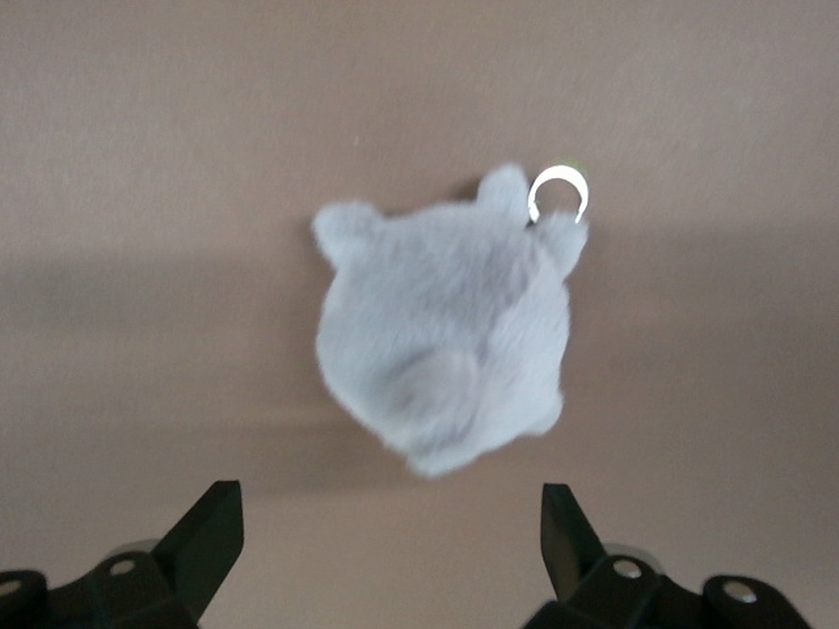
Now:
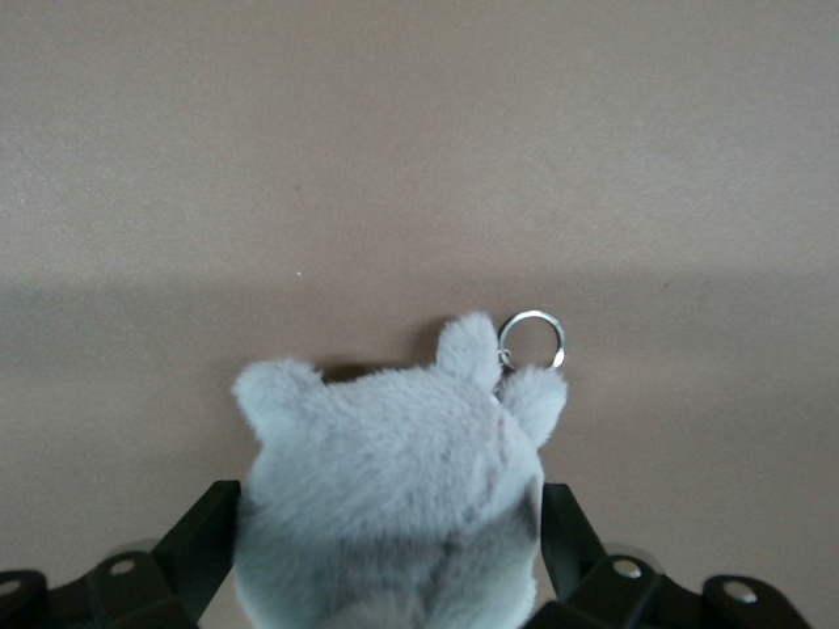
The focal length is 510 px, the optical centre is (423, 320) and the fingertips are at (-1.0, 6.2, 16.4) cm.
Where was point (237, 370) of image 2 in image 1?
[313, 213]
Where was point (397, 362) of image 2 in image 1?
[445, 199]
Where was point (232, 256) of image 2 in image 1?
[300, 124]
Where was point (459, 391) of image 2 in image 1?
[499, 219]
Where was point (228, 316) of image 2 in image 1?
[299, 176]
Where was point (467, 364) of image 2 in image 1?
[503, 202]
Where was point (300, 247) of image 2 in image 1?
[357, 115]
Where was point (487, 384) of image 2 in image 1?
[521, 220]
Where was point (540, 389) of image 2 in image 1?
[565, 228]
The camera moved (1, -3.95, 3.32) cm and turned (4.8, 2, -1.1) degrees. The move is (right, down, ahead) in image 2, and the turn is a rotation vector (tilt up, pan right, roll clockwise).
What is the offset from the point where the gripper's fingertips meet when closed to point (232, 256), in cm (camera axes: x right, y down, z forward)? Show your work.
Same point in image 1: (300, 124)
Lens distortion: small
With the camera's turn undone = (300, 124) rotated by (-4.8, -2, 1.1) degrees = (288, 168)
Parallax in y = 168 - 256 = -88 px
Pixels from centre = 168 - 320 = -152 px
Depth = (focal length * move down - pixels from centre * move ahead) / parallax = (510 * (-3.95) - (-152) * 3.32) / (-88) = (-2014.5 - (-504.64)) / (-88) = -1509.86 / (-88) = 17.2 cm
Right of the camera = (x - centre x) * depth / focal length = (232 - 423) * 17.2 / 510 = -6.4 cm
Down from the camera = (y - centre y) * depth / focal length = (256 - 320) * 17.2 / 510 = -2.2 cm
From the fingertips = (right, down, depth) - fingertips = (-6.4, -2.2, 17.2) - (-1.0, 6.2, 16.4) = (-5.4, -8.4, 0.8) cm
Is that point where the fingertips would close? no
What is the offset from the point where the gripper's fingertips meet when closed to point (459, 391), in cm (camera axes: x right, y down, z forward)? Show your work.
Same point in image 1: (499, 219)
Lens distortion: small
With the camera's turn undone = (499, 219) rotated by (-4.8, -2, 1.1) degrees = (482, 264)
Parallax in y = 264 - 391 = -127 px
Pixels from centre = 264 - 320 = -56 px
Depth = (focal length * move down - pixels from centre * move ahead) / parallax = (510 * (-3.95) - (-56) * 3.32) / (-127) = (-2014.5 - (-185.92)) / (-127) = -1828.58 / (-127) = 14.4 cm
Right of the camera = (x - centre x) * depth / focal length = (459 - 423) * 14.4 / 510 = 1.0 cm
Down from the camera = (y - centre y) * depth / focal length = (391 - 320) * 14.4 / 510 = 2.0 cm
From the fingertips = (right, down, depth) - fingertips = (1.0, 2.0, 14.4) - (-1.0, 6.2, 16.4) = (2.0, -4.2, -2.0) cm
Is that point where the fingertips would close? no
